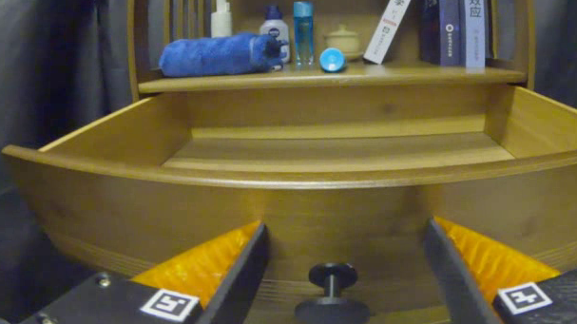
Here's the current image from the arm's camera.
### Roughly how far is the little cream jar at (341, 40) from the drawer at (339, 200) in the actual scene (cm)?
50.6cm

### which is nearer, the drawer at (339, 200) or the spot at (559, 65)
the drawer at (339, 200)

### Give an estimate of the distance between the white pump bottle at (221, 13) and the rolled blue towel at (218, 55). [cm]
23.0cm

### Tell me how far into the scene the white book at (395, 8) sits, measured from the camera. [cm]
44.8cm

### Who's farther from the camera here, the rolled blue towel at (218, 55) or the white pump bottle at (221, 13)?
the white pump bottle

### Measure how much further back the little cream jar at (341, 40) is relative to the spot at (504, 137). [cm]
18.3cm

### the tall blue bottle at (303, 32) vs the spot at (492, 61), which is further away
the tall blue bottle at (303, 32)

